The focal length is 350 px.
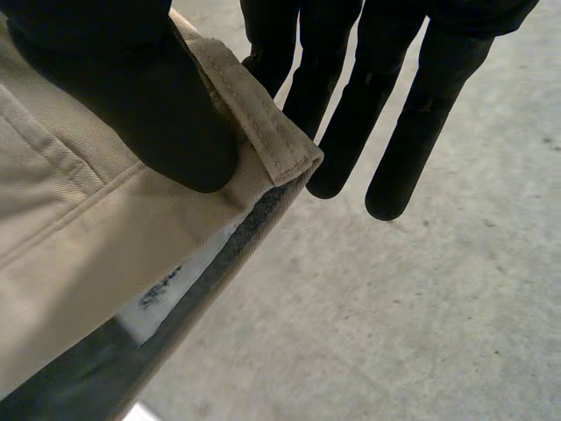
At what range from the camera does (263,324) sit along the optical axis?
2.164ft

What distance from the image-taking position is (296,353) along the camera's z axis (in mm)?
641

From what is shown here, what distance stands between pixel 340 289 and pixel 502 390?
30.9 cm

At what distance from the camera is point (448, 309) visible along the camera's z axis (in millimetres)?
606

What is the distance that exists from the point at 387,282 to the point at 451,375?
186 millimetres

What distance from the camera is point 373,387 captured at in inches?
23.98

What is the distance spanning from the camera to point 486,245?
2.001 feet

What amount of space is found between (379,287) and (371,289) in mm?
17

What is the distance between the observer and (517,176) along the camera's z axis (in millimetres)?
616

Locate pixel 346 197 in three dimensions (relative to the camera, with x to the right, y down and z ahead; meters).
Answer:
(0.133, -0.019, 0.667)

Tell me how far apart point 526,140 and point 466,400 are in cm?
46.9

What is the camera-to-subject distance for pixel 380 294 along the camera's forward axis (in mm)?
631

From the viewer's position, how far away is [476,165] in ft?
2.074

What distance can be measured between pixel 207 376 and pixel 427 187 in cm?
55.4

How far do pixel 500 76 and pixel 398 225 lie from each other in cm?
34.4

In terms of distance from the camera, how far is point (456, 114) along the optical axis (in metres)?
0.653

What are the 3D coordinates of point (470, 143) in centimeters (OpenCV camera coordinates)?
(36.0, -12.0, 64.0)

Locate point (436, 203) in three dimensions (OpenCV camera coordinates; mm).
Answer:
(295, -7, 636)
